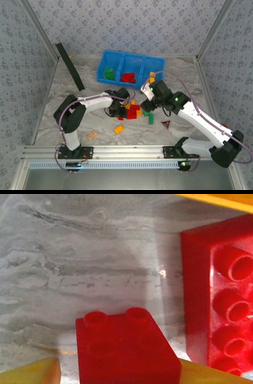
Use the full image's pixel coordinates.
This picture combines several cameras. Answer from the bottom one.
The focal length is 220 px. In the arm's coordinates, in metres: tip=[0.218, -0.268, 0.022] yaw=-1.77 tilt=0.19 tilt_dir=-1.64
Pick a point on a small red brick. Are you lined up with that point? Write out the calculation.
Small red brick: pixel (124, 370)
Going straight down, the gripper lands at: (109, 369)
Offset right in the picture ≈ 0.000 m
Offset up in the picture ≈ 0.020 m
Picture right, in the arm's axes = (cos(yaw), sin(yaw)) = (cos(-1.77), sin(-1.77)) = (-0.198, -0.980)
Picture up, in the arm's axes = (-sin(yaw), cos(yaw)) = (0.980, -0.198)
Move = offset right * picture right + offset up * picture up = 0.000 * (-0.198, -0.980) + 0.020 * (0.980, -0.198) = (0.020, -0.004) m
Goal = tip + move = (0.218, -0.268) + (0.020, -0.004) = (0.238, -0.272) m
Distance to move = sqrt(0.020^2 + (-0.004)^2) = 0.02040 m
Lined up (within 0.02 m)? 0.02040 >= 0.02, so no
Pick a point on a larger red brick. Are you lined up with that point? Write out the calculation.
Larger red brick: pixel (237, 293)
Going straight down, the gripper lands at: (109, 369)
Offset right in the picture ≈ 0.041 m
Offset up in the picture ≈ 0.038 m
Picture right, in the arm's axes = (cos(yaw), sin(yaw)) = (cos(-1.77), sin(-1.77)) = (-0.198, -0.980)
Picture up, in the arm's axes = (-sin(yaw), cos(yaw)) = (0.980, -0.198)
Move = offset right * picture right + offset up * picture up = 0.041 * (-0.198, -0.980) + 0.038 * (0.980, -0.198) = (0.029, -0.048) m
Goal = tip + move = (0.218, -0.268) + (0.029, -0.048) = (0.247, -0.316) m
Distance to move = sqrt(0.029^2 + (-0.048)^2) = 0.056 m
Lined up (within 0.02 m)? 0.056 >= 0.02, so no
